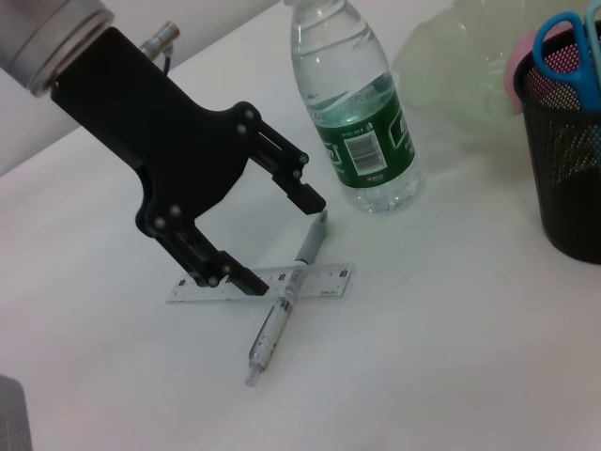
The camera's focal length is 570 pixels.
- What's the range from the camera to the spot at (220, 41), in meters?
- I'd estimate 0.832 m.
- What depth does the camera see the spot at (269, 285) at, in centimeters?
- 40.3 cm or so.
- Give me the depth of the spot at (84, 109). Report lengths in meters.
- The camera is 0.284 m from the spot at (84, 109).
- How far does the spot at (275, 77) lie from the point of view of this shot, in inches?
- 26.3 in.
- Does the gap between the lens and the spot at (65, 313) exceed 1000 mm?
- no
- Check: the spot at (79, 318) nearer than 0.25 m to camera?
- no
